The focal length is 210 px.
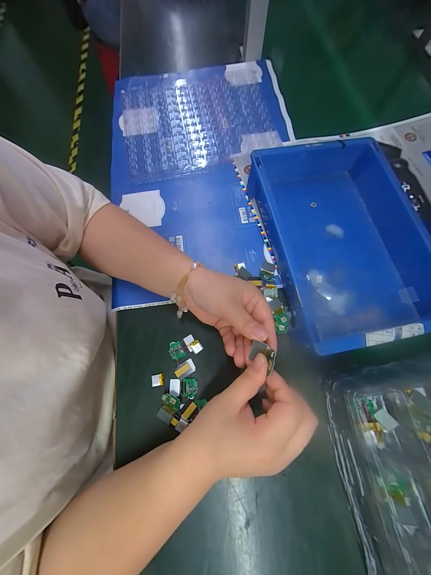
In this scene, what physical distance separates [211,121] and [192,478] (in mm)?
564

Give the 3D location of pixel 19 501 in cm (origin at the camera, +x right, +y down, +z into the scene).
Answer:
(-15.0, 16.4, 15.8)

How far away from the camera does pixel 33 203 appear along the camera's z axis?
0.702 feet

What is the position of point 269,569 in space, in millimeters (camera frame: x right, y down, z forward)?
(60, 310, 227)

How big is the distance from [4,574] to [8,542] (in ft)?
0.086

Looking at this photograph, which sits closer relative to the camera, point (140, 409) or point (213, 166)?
point (140, 409)

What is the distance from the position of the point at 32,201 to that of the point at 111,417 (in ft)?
0.991

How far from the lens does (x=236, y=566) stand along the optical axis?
22.9cm

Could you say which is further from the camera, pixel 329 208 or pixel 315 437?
pixel 329 208

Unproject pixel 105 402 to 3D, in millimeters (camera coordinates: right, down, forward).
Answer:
(-162, 169, 304)

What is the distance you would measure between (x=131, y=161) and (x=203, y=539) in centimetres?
57.3

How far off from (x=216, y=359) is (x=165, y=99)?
54.0 cm

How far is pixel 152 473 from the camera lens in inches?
7.92

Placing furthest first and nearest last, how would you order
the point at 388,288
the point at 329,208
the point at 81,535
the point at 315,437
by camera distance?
the point at 329,208, the point at 388,288, the point at 315,437, the point at 81,535

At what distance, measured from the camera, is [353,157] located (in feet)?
1.144

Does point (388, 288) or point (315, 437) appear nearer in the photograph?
point (315, 437)

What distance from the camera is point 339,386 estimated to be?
0.802ft

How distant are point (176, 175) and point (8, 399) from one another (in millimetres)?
385

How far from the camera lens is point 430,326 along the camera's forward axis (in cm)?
24.6

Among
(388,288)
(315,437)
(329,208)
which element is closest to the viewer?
(315,437)

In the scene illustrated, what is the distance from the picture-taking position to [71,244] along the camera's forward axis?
270mm

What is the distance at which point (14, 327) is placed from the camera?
16.9cm

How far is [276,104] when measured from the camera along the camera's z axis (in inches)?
17.62
